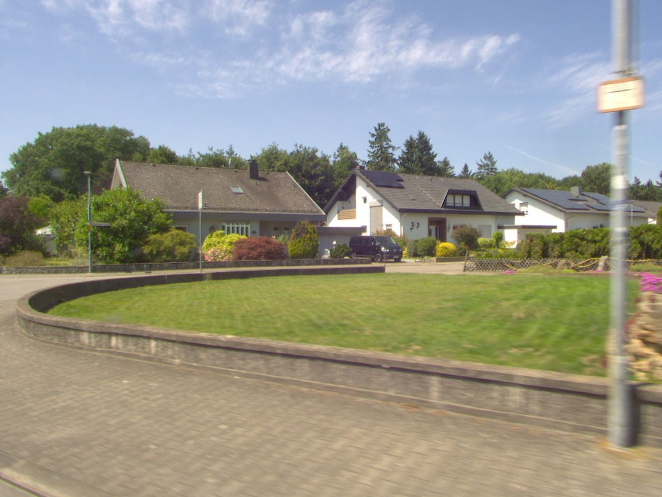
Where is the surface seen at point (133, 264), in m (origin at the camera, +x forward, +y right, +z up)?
(27.02, -10.73, -0.83)

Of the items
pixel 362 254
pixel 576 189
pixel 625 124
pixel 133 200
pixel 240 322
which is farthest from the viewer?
pixel 576 189

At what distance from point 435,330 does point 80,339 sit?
501 centimetres

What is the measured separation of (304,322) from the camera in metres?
8.58

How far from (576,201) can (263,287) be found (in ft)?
175

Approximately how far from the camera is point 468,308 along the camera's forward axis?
8598 millimetres

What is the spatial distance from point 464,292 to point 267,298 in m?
4.75

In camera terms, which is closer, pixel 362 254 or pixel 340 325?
pixel 340 325

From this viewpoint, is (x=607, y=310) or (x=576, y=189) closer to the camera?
(x=607, y=310)

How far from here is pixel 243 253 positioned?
30.3m

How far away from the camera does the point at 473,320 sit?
773 cm

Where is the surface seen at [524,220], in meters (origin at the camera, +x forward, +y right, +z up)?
(56.65, 23.05, 3.23)

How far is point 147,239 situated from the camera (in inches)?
1114

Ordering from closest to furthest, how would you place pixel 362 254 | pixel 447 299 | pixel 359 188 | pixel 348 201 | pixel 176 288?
pixel 447 299
pixel 176 288
pixel 362 254
pixel 359 188
pixel 348 201

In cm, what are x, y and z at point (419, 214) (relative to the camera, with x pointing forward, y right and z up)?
(4411, 816, 300)

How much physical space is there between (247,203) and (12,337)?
2882 cm

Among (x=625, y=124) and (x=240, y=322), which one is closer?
(x=625, y=124)

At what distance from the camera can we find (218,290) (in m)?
14.5

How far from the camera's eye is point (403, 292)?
483 inches

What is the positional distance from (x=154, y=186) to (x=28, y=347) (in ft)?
96.6

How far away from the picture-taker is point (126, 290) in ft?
49.0

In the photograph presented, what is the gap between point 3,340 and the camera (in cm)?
772

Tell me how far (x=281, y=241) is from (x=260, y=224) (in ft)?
8.85
